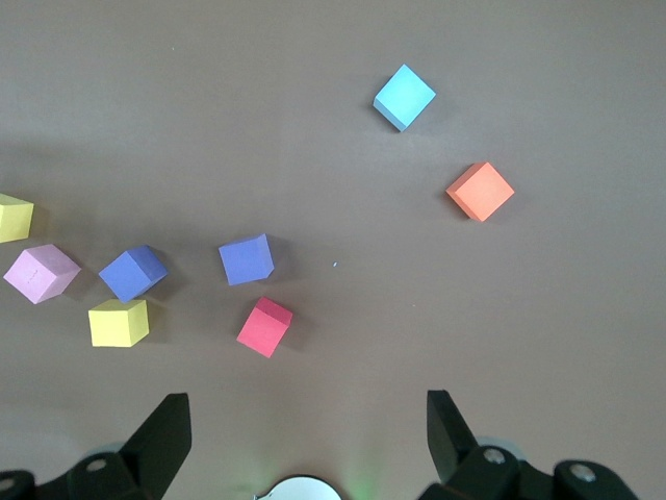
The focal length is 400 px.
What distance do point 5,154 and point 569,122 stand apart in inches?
34.90

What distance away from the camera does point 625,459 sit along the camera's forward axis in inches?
27.13

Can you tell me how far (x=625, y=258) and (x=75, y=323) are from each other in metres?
0.919

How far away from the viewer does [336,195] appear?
2.083 feet

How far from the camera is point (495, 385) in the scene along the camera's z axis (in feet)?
2.221

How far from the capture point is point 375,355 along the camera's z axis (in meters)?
0.678

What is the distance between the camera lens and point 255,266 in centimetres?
59.6

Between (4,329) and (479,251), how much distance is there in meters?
0.822

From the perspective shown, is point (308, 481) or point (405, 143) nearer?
point (405, 143)

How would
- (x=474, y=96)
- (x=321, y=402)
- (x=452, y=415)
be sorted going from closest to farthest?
(x=452, y=415) < (x=474, y=96) < (x=321, y=402)

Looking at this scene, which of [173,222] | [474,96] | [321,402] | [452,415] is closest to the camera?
[452,415]

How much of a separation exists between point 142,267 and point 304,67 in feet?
1.277

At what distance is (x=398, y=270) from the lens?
0.651 m

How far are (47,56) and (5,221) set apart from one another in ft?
0.860

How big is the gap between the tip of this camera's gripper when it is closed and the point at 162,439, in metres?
0.058

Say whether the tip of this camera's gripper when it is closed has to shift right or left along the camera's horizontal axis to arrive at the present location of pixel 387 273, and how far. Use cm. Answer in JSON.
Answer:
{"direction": "right", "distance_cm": 9.5}

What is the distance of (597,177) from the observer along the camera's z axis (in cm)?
61.1

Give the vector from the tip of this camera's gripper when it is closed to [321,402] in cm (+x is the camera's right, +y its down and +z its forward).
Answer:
(-1.4, 20.2, 53.4)

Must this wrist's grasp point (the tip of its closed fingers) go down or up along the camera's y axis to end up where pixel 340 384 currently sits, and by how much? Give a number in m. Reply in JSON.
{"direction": "down", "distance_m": 0.169}

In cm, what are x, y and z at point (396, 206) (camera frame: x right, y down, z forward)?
(9.6, -7.0, 63.3)

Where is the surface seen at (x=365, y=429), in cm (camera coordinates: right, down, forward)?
(5.3, 31.1, 70.2)

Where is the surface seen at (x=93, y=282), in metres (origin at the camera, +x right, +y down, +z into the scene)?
(-0.411, 0.053, 0.677)

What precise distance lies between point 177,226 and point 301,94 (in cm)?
28.9

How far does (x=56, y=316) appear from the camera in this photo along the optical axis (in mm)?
690

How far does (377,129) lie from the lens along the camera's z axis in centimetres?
61.5

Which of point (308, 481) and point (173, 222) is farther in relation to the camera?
point (308, 481)
